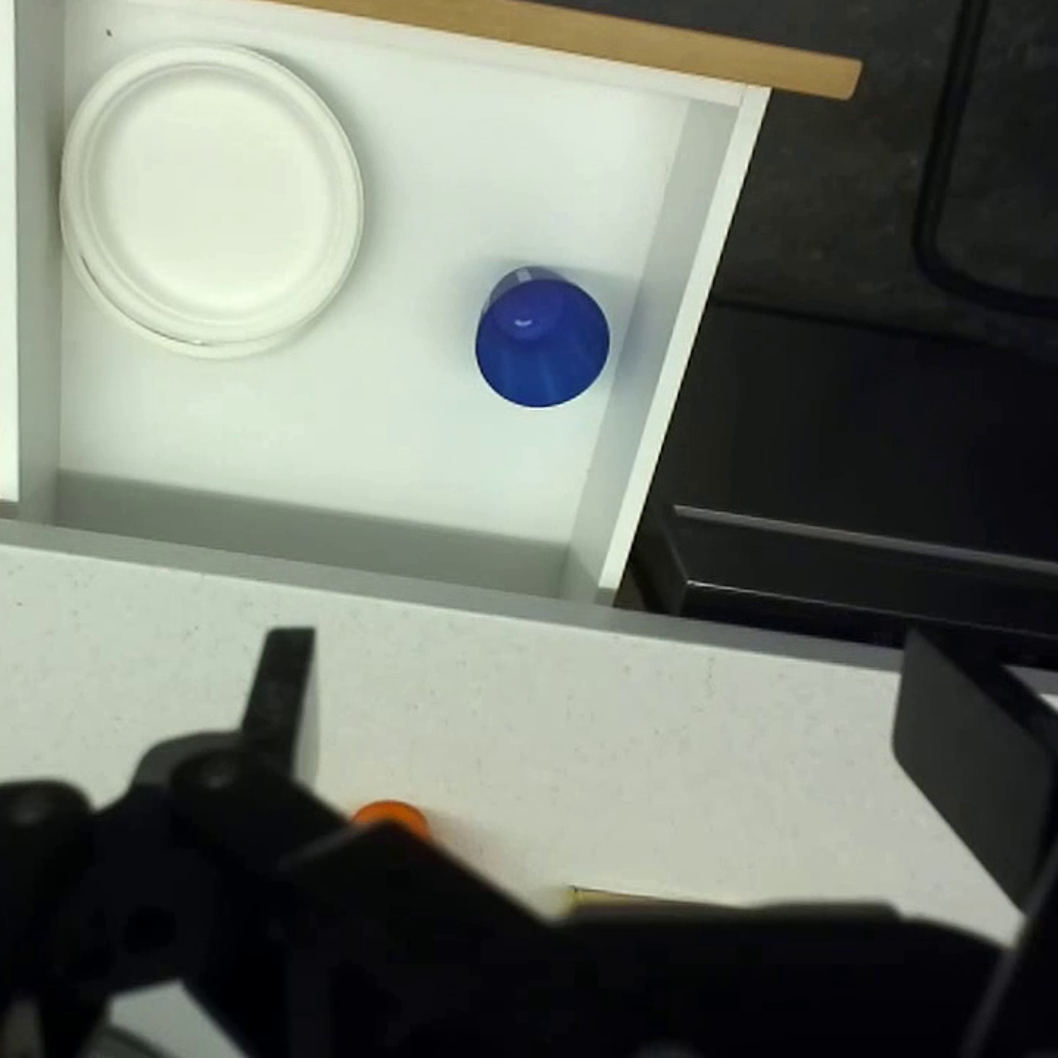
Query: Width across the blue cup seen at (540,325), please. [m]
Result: 0.076 meters
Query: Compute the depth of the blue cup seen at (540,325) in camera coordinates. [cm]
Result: 60.7 centimeters
